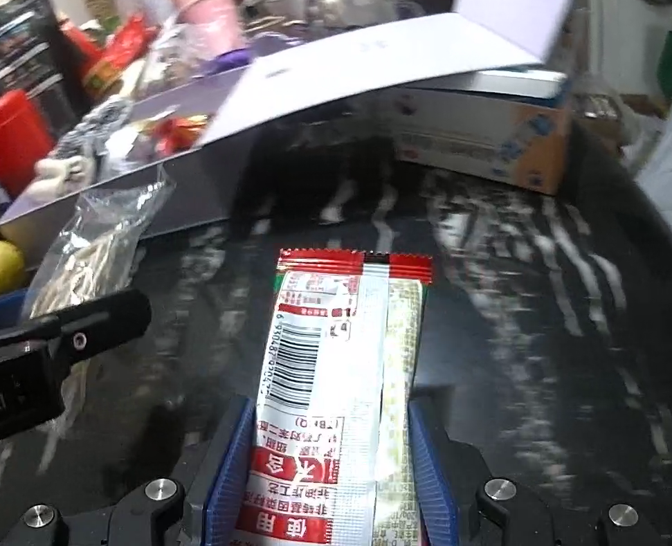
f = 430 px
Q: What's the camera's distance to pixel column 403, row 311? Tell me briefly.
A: The camera sees pixel column 403, row 311 at a depth of 14.1 centimeters.
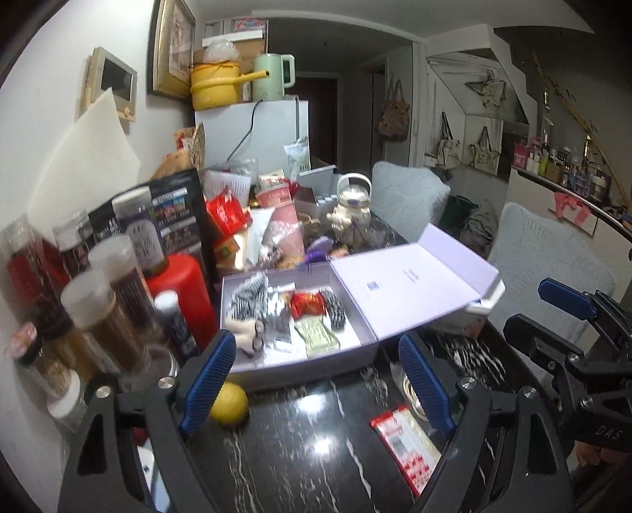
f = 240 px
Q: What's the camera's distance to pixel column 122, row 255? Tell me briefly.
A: The camera sees pixel column 122, row 255 at a depth of 19.7 centimeters.
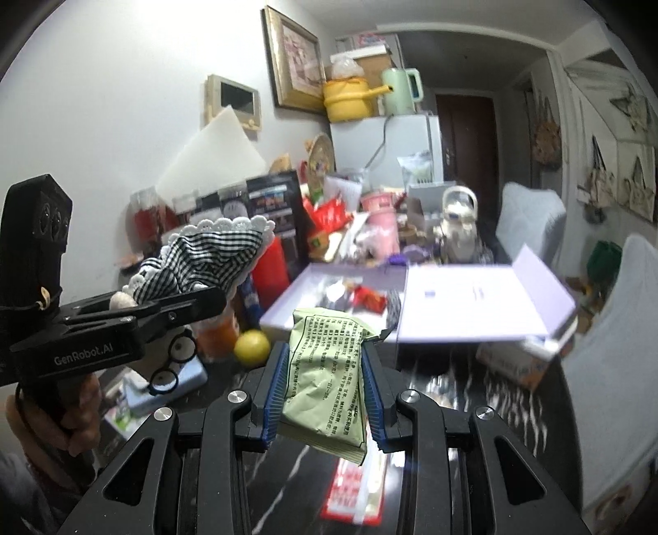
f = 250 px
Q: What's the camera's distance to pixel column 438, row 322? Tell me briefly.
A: The camera sees pixel column 438, row 322 at a depth of 32.7 centimeters.
